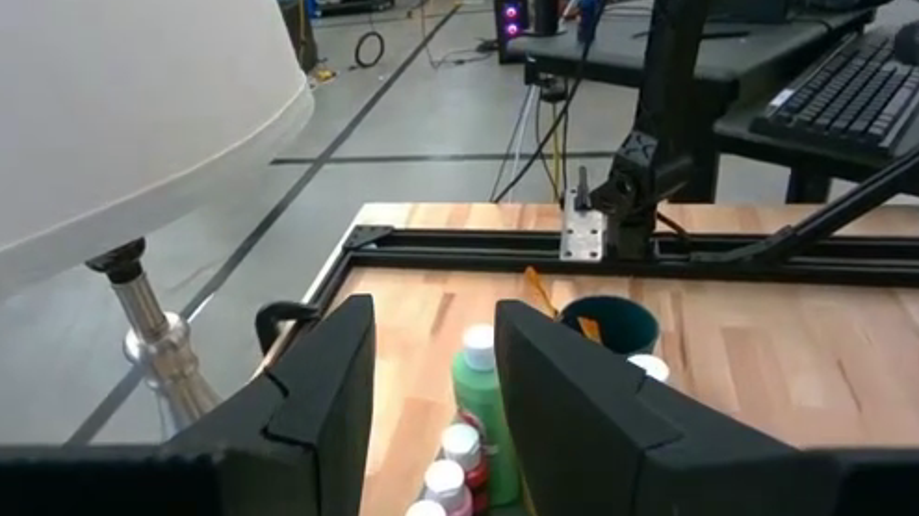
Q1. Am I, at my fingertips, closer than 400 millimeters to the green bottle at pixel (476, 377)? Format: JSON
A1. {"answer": true}

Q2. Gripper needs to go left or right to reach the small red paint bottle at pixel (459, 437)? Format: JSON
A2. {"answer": "right"}

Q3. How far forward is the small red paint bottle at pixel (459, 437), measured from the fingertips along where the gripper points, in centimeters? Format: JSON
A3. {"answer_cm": 26}

